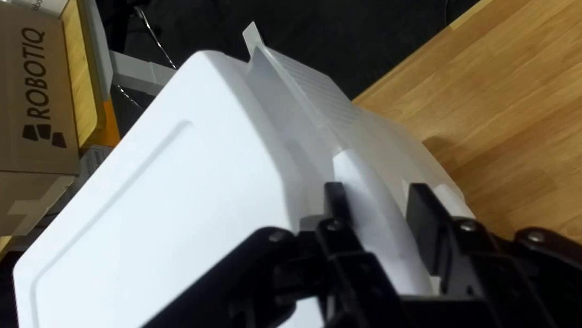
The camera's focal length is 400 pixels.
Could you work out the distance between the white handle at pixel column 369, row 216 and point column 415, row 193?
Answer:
approximately 0.8 in
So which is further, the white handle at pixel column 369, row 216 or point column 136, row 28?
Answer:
point column 136, row 28
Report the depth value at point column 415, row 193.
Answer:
approximately 6.3 in
